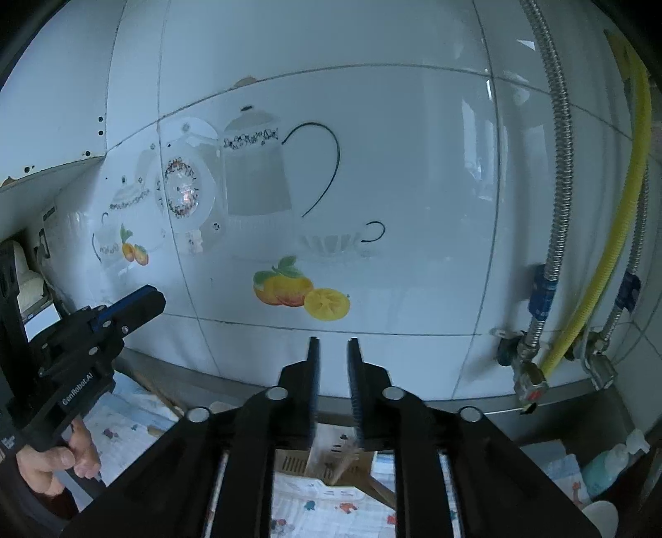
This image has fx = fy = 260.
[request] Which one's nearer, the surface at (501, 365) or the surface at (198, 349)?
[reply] The surface at (501, 365) is nearer the lens.
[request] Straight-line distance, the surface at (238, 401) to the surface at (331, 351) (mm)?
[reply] Around 175 millimetres, point to point.
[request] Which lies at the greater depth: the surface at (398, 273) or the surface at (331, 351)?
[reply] The surface at (331, 351) is more distant.
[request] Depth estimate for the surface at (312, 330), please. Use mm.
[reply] Close to 269 millimetres.
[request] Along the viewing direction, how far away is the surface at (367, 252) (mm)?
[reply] 219 millimetres or so.
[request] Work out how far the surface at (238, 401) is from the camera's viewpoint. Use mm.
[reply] Estimated at 328 millimetres.
